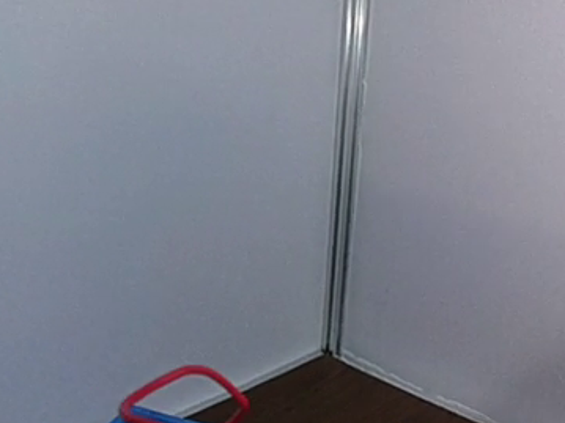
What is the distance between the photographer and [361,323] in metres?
0.98

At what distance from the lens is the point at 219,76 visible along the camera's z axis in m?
0.74

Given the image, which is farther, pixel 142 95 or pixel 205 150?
pixel 205 150

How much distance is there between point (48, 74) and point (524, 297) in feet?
2.37

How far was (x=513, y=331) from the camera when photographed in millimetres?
756

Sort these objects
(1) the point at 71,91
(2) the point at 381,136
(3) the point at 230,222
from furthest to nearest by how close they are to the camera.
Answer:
(2) the point at 381,136 > (3) the point at 230,222 > (1) the point at 71,91

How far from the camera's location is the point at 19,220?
0.57 meters

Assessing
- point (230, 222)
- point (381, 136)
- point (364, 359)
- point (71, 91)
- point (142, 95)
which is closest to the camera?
point (71, 91)

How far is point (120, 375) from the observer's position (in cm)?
70.3

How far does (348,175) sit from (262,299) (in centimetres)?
27.1

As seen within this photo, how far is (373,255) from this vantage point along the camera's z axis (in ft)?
3.09

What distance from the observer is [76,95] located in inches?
23.47

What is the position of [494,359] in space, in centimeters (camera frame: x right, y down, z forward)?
(34.4, 23.4, 78.5)

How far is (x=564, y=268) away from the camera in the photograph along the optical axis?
69.1 centimetres

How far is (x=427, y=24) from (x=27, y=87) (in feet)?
1.97

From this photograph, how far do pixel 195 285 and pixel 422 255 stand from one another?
0.38 metres

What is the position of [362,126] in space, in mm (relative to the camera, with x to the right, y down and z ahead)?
(140, -152, 926)

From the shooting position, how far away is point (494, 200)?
2.497ft

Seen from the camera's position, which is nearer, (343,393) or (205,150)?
(205,150)

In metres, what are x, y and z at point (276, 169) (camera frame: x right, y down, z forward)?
(-0.010, -0.068, 0.852)

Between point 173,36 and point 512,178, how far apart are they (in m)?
0.52

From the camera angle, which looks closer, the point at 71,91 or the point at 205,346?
the point at 71,91

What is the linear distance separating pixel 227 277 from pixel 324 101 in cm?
34.3
